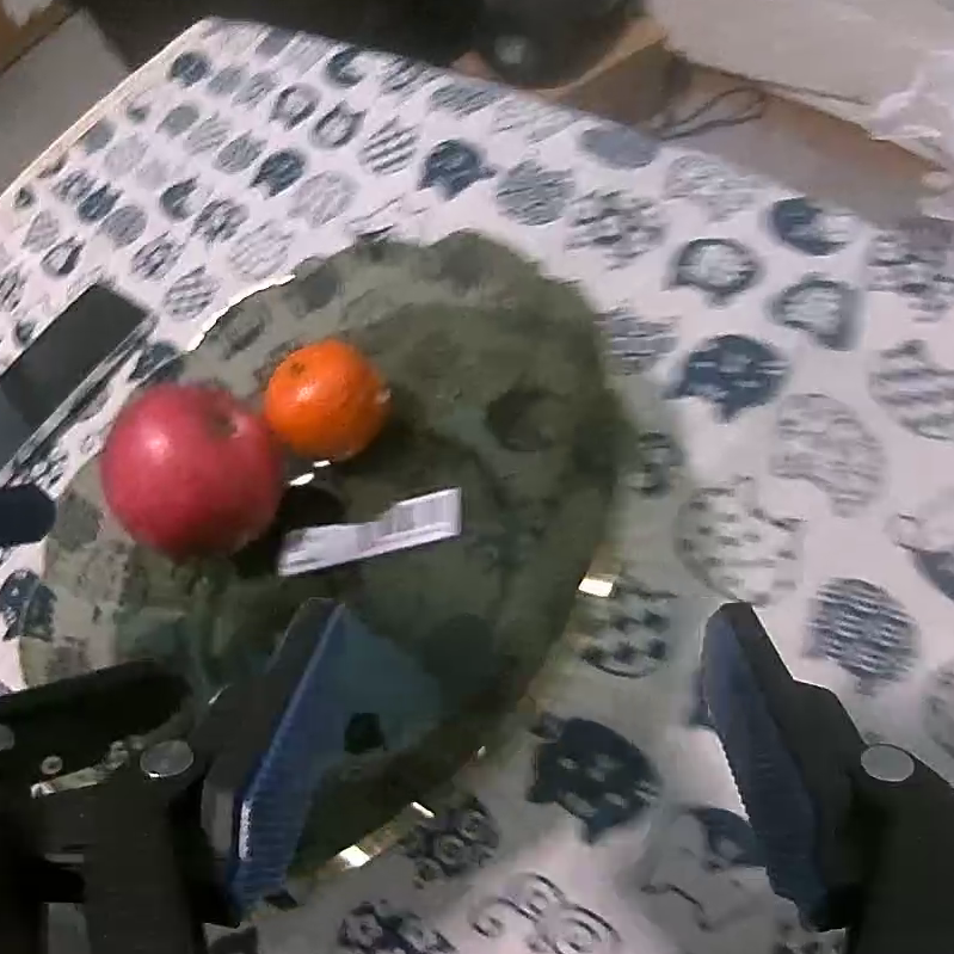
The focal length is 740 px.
depth to the red apple at (186,467):
24.6 cm
grip width for the large orange at (326,398):
4.7 cm
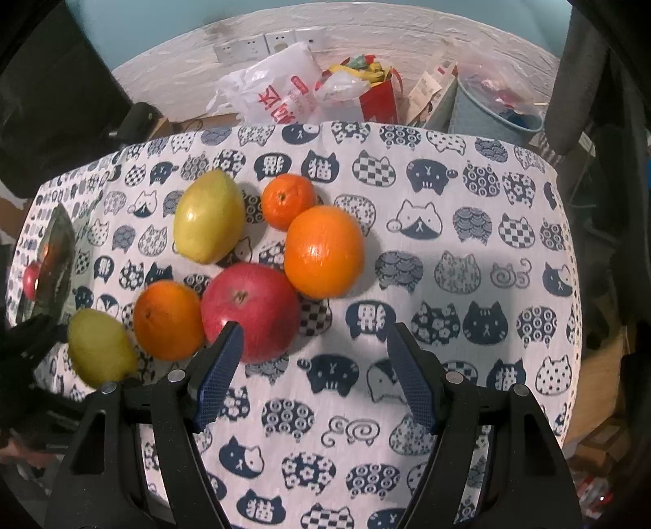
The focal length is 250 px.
depth to the large orange at (324,245):
15.2 cm
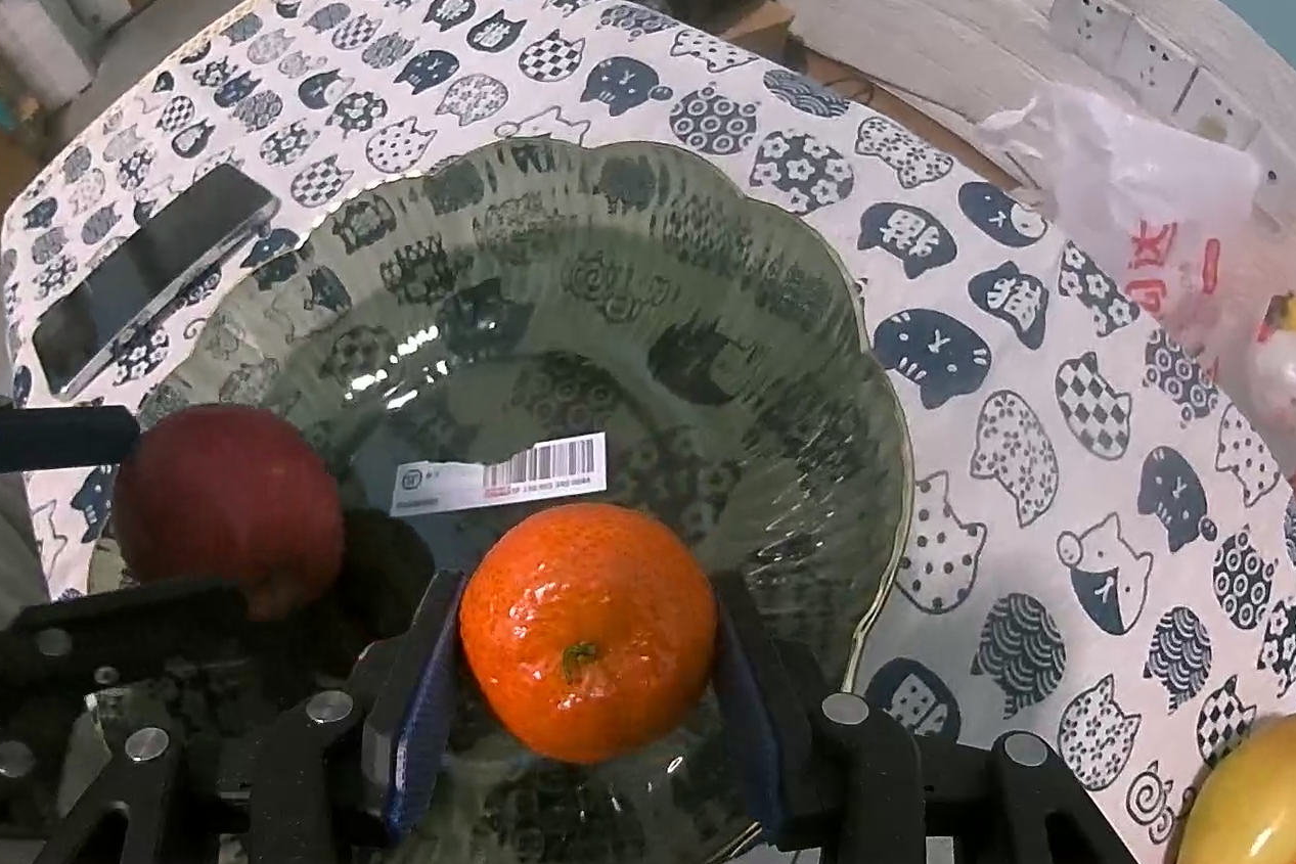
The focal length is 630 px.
depth to the larger orange at (589,618):
9.5 cm
